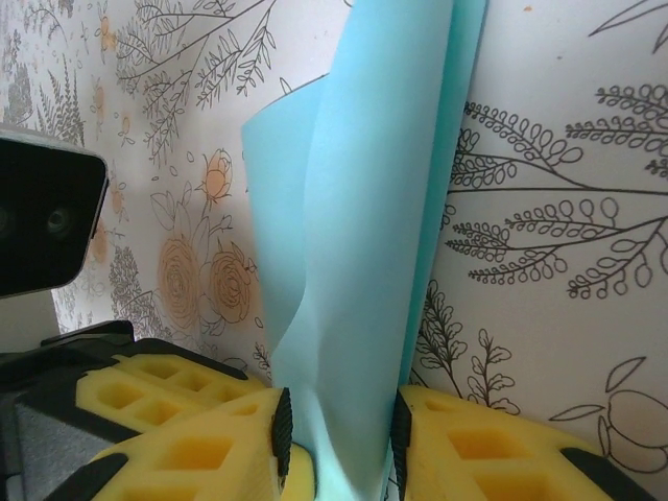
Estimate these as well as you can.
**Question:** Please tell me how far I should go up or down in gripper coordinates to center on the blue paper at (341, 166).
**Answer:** It's 0.051 m up in the gripper's frame.

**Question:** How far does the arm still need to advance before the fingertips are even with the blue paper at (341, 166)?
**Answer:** Something like 0.018 m.

